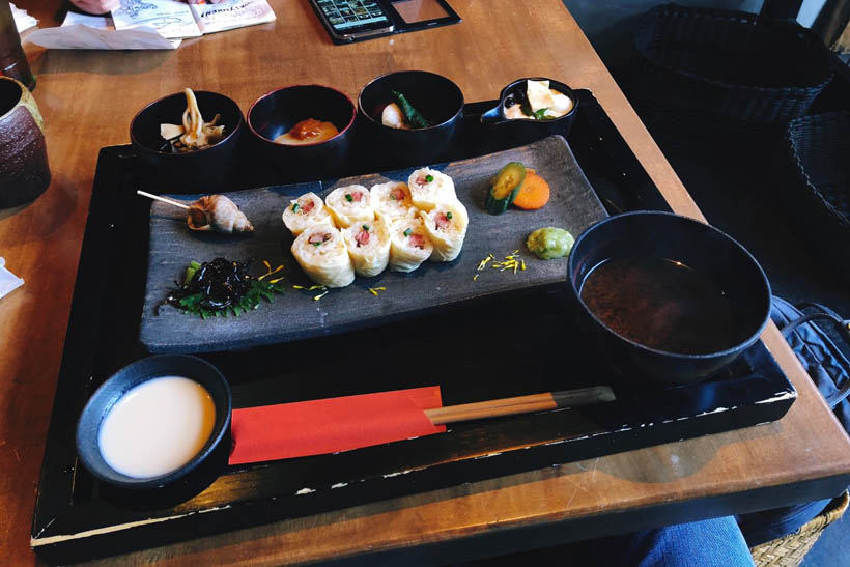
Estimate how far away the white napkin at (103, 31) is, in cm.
70.5
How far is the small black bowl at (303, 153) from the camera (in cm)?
55.5
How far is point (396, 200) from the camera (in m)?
0.50
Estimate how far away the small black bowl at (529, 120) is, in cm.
56.1
